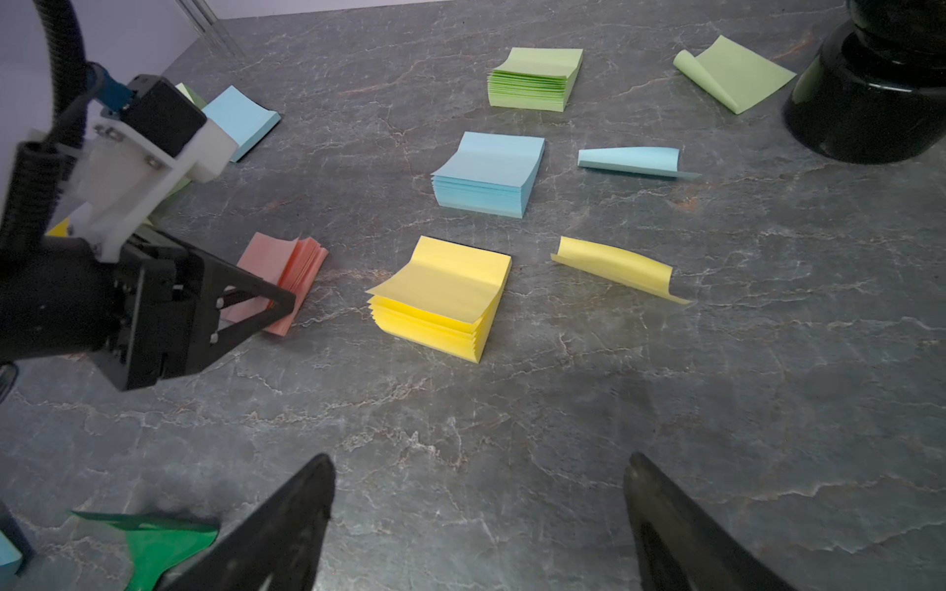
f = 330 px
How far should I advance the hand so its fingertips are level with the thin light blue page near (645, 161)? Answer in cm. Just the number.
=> 22
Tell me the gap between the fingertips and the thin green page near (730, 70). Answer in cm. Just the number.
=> 38
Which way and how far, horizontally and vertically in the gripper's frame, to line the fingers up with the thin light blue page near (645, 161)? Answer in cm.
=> 13 to the right, then 5 up
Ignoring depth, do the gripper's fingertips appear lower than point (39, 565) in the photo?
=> no
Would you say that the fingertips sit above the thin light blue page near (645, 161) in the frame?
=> no
